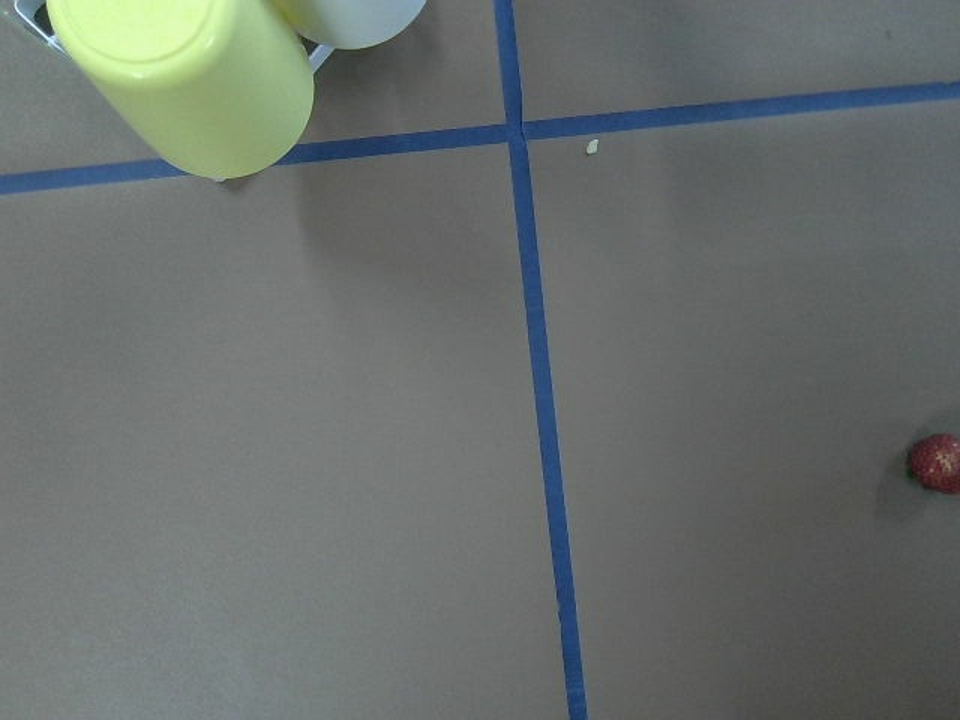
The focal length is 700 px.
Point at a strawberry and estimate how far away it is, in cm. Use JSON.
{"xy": [935, 456], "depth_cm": 35.9}
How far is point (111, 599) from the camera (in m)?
0.37
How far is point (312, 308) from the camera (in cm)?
36.7
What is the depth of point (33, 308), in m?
0.36
